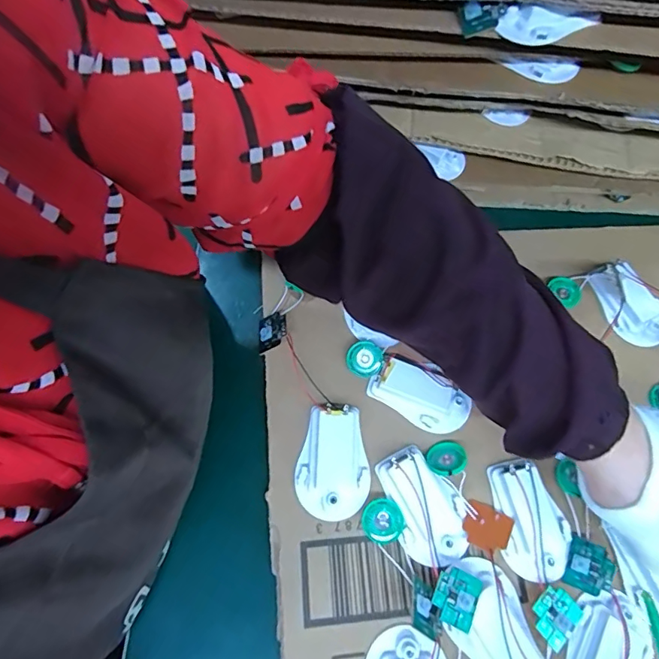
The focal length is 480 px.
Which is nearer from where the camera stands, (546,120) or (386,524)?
(386,524)

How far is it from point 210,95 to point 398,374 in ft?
0.78

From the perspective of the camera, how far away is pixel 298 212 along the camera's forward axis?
0.24 m

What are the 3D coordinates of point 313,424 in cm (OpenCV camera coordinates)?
(-1.1, 7.1, 35.7)

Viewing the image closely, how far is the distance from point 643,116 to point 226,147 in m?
0.34

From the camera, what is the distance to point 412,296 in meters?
0.26

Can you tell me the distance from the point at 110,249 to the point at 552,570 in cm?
34.1

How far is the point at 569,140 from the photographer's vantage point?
1.407 feet

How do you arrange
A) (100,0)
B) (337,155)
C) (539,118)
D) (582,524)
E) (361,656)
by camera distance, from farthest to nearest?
(539,118) > (582,524) > (361,656) > (337,155) > (100,0)

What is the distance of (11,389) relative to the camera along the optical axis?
193mm

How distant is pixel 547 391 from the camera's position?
0.852 ft

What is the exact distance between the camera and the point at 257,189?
0.732ft

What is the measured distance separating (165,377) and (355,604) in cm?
19.9

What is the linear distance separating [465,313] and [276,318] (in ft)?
0.57

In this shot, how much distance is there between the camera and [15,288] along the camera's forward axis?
18.7 centimetres

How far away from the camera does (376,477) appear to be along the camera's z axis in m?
0.35

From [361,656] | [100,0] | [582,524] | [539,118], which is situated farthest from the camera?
[539,118]

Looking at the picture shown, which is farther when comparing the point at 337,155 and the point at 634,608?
the point at 634,608

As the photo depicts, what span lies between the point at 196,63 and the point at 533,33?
9.43 inches

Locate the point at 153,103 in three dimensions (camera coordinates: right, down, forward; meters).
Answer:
(-0.070, -0.091, 0.192)

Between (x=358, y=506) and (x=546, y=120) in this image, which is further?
(x=546, y=120)

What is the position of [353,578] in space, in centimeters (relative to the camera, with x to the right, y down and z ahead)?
(1.7, 16.8, 32.7)

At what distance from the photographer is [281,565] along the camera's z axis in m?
0.33
